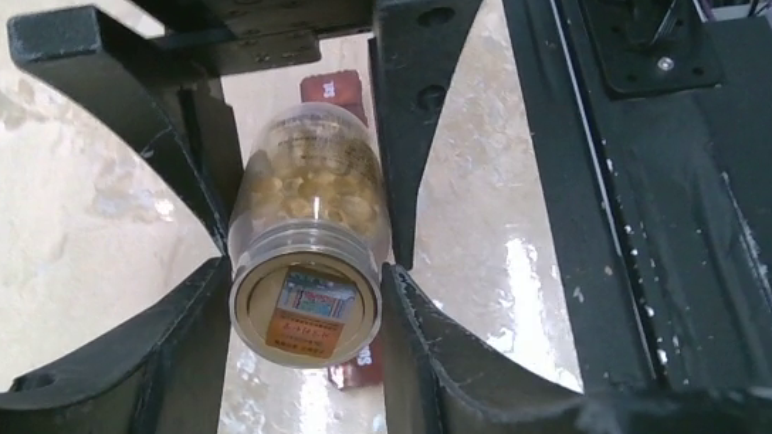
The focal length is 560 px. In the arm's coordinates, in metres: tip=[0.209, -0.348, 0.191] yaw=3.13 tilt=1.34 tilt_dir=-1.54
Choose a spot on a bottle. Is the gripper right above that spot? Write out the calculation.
Bottle: at (310, 227)
Spot straight below the gripper: (306, 277)
Gap right in the picture ≈ 0.004 m
Gap up in the picture ≈ 0.009 m
Picture right, in the arm's axes = (cos(yaw), sin(yaw)) = (cos(3.13), sin(3.13)) = (-1.000, 0.012)
Picture up, in the arm's axes = (-sin(yaw), cos(yaw)) = (-0.012, -1.000)
Move = gap right × picture right + gap up × picture up = 0.004 × (-1.000, 0.012) + 0.009 × (-0.012, -1.000) = (-0.004, -0.009) m
Target = tip + move = (0.209, -0.348) + (-0.004, -0.009) = (0.205, -0.357) m
Length of the move = √((-0.004)² + (-0.009)²) = 0.010 m
Lined up (within 0.02 m)? 0.010 < 0.02, so yes
